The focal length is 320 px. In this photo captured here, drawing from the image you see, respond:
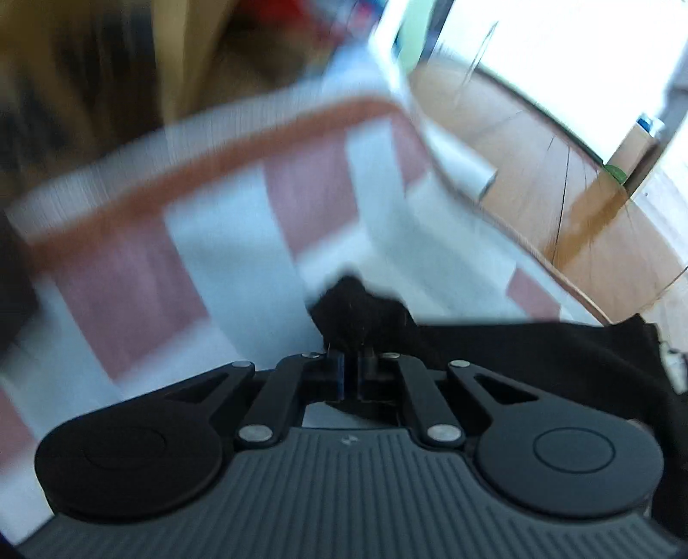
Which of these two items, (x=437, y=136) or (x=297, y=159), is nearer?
(x=297, y=159)

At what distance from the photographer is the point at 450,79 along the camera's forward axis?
29.26 inches

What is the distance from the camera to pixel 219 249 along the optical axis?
15.1 cm

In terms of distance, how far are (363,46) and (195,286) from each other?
0.258 m

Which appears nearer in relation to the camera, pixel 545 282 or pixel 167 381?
pixel 167 381

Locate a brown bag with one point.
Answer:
(107,64)

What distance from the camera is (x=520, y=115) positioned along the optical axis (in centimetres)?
80.4

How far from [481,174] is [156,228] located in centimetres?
29.1

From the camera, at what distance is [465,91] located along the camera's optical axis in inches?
27.97

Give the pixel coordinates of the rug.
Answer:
(214,240)

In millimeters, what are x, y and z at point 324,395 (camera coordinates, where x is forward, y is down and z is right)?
(99, 37, -8)

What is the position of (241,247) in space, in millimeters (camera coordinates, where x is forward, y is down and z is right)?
(158, -18, -55)

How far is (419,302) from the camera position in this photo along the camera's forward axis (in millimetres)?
206

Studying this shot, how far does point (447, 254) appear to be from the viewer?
24.2 centimetres

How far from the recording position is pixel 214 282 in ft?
0.495

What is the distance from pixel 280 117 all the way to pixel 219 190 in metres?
0.054

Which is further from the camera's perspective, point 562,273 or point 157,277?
point 562,273

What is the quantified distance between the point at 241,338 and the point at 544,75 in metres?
1.567

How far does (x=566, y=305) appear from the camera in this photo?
0.268 m
